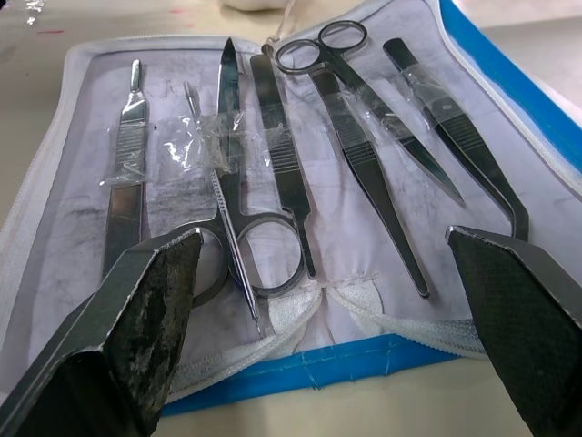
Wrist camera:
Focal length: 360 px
Question: Depth estimate for pixel (398, 272), please. Give it in inches.
Answer: 4.0

Question: Depth estimate for pixel (239, 306), please. Give it in inches.
Answer: 3.8

Question: Depth estimate for pixel (203, 243), please. Give it in inches.
Answer: 4.2

Question: Depth estimate for pixel (556, 44), please. Give it in inches.
Answer: 7.2

Question: Depth estimate for pixel (362, 266), please. Give it in inches.
Answer: 4.0

Question: Depth estimate for pixel (412, 199), please. Give it in inches.
Answer: 4.5

